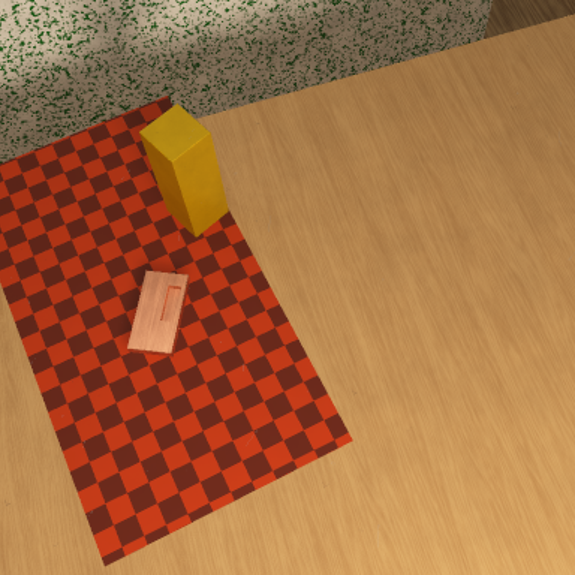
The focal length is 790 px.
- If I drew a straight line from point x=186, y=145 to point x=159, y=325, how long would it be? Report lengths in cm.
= 20.9
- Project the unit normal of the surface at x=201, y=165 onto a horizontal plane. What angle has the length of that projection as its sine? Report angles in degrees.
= 90
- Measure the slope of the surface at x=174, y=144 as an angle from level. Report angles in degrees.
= 0
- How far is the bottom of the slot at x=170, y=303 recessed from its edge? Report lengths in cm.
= 0.8
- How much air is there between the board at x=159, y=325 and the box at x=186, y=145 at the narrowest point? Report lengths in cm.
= 5.5
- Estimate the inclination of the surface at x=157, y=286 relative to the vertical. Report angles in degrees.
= 89
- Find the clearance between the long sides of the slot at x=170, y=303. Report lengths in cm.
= 1.5
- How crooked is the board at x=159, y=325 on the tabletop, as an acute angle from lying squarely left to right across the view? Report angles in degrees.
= 82
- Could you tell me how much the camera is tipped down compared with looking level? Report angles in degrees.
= 64
